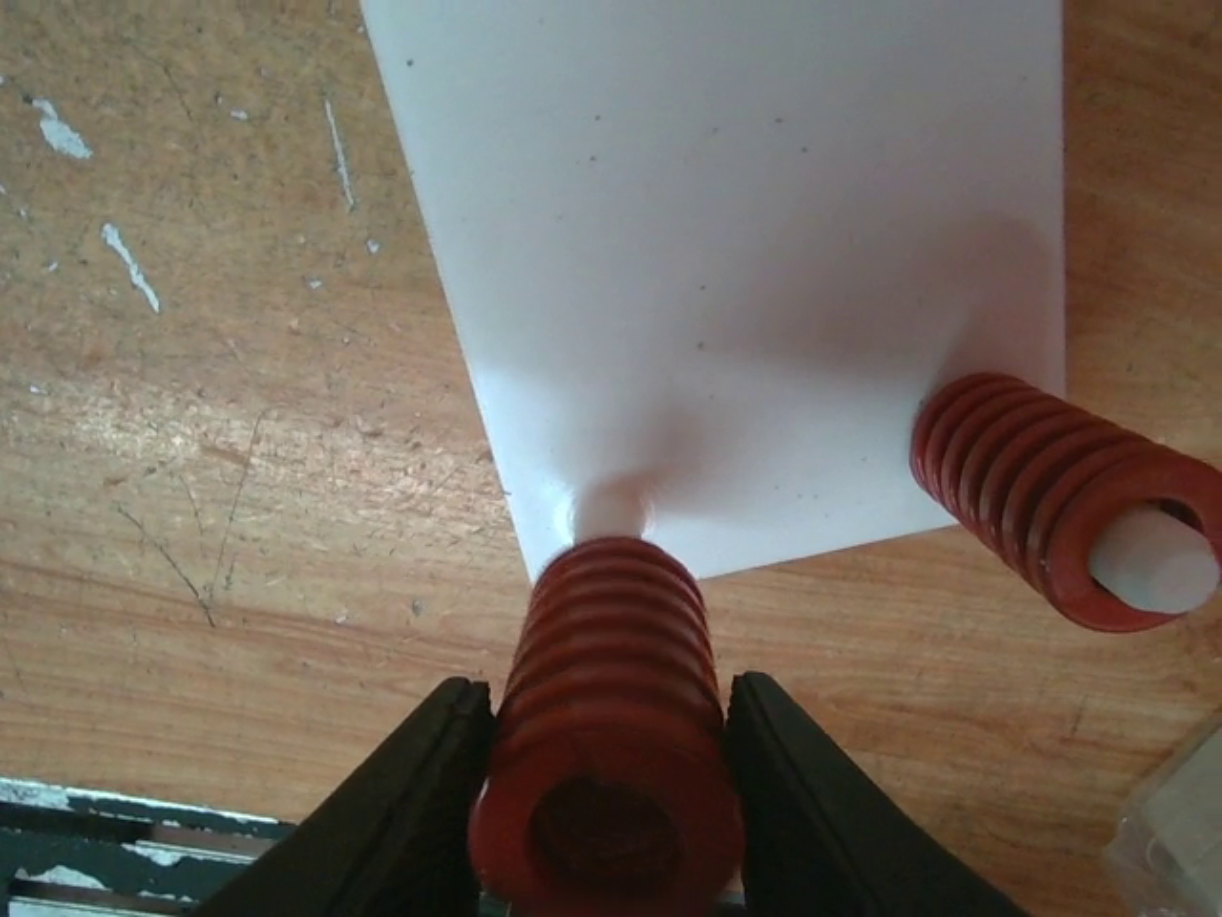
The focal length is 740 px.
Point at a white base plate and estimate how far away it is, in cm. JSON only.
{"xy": [728, 228], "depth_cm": 14.0}
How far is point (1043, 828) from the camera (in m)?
0.22
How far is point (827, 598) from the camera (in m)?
0.19
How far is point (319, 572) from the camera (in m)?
0.18
